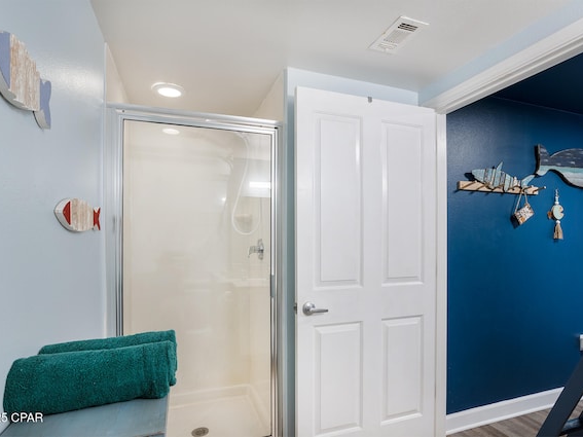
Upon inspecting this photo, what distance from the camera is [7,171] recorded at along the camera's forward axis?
0.73 m

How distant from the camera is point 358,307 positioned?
6.31 feet

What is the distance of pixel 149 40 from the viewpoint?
172 centimetres

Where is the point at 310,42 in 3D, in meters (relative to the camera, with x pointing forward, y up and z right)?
(1.72, 0.89, 0.09)

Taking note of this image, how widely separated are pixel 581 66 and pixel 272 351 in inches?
98.8

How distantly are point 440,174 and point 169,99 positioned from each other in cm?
197

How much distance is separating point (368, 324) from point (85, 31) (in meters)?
1.91

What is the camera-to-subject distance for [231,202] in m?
2.10

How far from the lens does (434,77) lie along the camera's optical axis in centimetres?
210

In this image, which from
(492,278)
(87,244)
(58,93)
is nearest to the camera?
(58,93)

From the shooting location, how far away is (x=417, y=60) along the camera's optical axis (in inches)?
74.1

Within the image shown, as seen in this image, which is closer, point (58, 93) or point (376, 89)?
point (58, 93)

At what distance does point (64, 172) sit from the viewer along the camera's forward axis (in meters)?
1.07

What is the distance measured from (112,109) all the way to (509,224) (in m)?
2.71

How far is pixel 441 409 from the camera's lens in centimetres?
212

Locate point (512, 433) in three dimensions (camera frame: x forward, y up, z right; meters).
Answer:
(2.29, -1.46, 1.51)

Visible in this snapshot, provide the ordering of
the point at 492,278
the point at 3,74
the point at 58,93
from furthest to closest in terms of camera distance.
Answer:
1. the point at 492,278
2. the point at 58,93
3. the point at 3,74

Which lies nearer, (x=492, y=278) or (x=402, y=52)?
(x=402, y=52)

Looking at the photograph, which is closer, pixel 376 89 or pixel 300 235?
pixel 300 235

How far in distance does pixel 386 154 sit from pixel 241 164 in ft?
2.85

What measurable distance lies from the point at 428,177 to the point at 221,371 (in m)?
1.80

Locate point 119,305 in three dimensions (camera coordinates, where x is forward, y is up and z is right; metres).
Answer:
(1.75, -0.45, -0.87)

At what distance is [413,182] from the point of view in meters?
2.05
